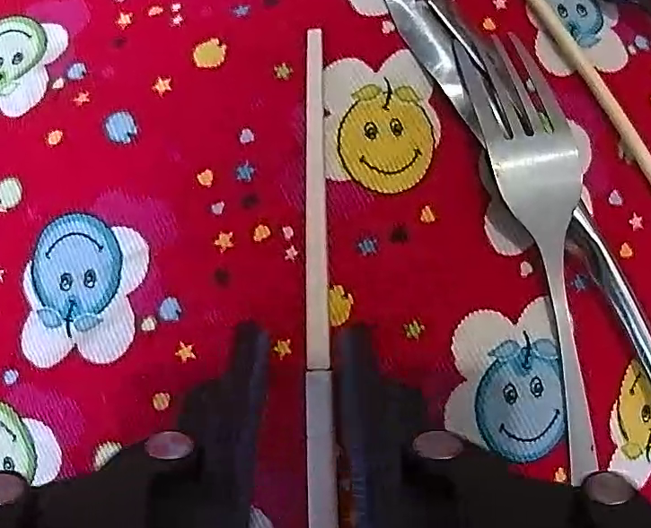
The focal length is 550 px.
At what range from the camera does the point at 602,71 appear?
142 mm

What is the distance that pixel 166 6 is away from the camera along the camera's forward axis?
0.469 ft

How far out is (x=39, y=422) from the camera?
122mm

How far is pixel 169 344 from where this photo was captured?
128 mm

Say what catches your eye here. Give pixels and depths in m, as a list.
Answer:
- red smiley-flower cloth (8, 121): 0.135 m
- flat cream chopstick (315, 166): 0.133 m
- steel fork (538, 175): 0.124 m

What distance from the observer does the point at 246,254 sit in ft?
0.435

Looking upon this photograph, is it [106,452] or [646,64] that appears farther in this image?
[646,64]

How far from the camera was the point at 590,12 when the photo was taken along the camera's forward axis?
0.478ft

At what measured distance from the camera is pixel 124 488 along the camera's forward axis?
73mm

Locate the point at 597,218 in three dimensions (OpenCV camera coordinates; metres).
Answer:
(0.072, -0.010, 0.135)

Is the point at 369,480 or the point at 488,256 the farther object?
the point at 488,256

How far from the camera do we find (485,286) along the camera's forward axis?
0.132m

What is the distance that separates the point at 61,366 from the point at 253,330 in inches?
2.07

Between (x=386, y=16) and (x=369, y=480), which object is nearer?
(x=369, y=480)

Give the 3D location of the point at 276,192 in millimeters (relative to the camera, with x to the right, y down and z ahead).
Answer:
(-12, -18, 135)

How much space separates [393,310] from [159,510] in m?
0.074

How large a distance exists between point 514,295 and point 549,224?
0.063 feet

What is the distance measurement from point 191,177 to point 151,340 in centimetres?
4.1
